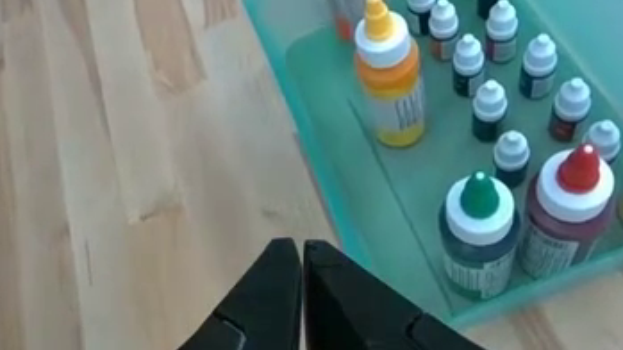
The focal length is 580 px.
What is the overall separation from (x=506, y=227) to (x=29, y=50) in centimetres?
45.0

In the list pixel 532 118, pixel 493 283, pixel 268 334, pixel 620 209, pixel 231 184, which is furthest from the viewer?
pixel 231 184

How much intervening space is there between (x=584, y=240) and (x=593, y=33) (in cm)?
16.2

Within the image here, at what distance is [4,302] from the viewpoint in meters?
0.398

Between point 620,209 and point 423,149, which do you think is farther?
point 423,149

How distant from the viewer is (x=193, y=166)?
0.413 m

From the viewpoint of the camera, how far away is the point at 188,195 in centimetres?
40.3

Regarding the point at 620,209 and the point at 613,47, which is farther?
the point at 613,47

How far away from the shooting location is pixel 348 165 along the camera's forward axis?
385 mm

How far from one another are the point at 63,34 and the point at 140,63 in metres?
0.100

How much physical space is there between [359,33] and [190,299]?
0.194 m

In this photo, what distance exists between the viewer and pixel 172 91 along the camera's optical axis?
448 mm

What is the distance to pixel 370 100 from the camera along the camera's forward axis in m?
0.339

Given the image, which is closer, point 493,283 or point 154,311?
point 493,283

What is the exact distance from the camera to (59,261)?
0.403m

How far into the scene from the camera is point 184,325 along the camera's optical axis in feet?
1.184

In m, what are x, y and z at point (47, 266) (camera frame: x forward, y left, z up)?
(0.403, 0.191, -0.066)

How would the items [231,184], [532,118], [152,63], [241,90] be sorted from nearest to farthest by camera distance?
[532,118]
[231,184]
[241,90]
[152,63]

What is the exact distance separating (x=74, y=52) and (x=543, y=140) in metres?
0.383

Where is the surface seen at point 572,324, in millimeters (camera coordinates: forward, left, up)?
(314, -134, -77)

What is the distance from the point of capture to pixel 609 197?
0.243 m

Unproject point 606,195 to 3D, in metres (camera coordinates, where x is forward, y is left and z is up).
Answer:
(0.243, -0.116, -0.008)

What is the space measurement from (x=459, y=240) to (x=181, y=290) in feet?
0.631
